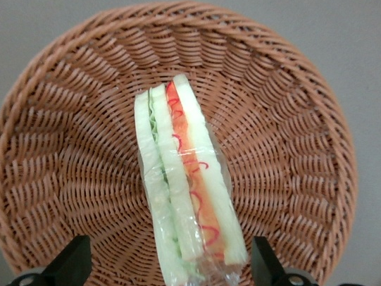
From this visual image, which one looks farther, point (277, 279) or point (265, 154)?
point (265, 154)

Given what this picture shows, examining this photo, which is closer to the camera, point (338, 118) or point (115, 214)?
point (338, 118)

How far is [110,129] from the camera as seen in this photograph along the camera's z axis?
0.823 feet

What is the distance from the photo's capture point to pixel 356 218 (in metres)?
0.276

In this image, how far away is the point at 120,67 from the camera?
23.3 centimetres

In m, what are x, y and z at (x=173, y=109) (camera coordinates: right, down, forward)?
(-0.012, -0.024, 0.191)

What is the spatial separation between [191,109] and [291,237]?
15.3 cm

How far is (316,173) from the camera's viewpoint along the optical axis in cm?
23.0

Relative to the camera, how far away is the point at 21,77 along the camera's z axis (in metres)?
0.203

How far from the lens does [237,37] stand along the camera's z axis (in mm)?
200

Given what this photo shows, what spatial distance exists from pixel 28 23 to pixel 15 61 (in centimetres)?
3.7

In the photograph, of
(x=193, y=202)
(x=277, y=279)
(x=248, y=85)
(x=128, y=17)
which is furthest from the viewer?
(x=248, y=85)

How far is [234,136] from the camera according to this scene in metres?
0.248

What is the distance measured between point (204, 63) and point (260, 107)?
63 millimetres

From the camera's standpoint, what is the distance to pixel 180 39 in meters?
0.214

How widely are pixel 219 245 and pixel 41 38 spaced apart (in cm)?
24.1

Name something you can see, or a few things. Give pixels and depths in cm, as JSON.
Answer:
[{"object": "basket", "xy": [58, 156], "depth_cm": 25.3}]

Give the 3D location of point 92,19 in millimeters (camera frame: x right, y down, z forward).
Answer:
(-70, -88, 198)
